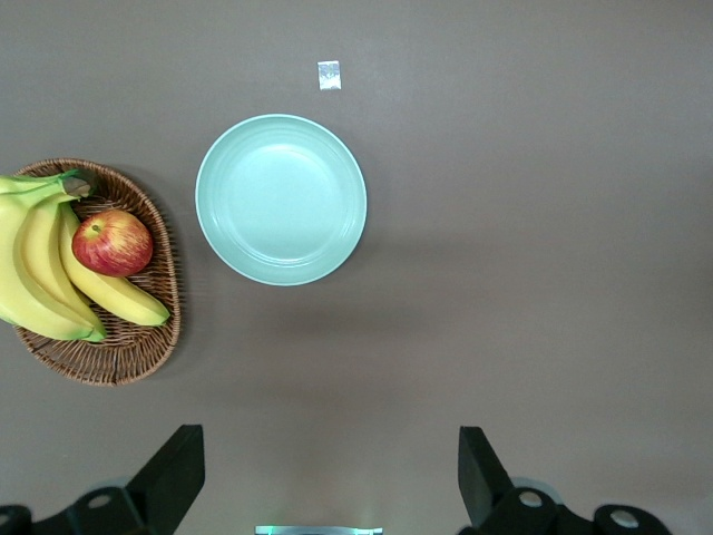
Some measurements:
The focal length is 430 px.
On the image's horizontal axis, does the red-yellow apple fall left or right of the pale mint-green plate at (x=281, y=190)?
left
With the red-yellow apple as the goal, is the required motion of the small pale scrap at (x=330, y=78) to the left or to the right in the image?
left
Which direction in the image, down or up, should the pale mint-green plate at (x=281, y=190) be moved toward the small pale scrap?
up
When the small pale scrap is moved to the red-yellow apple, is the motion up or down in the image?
down
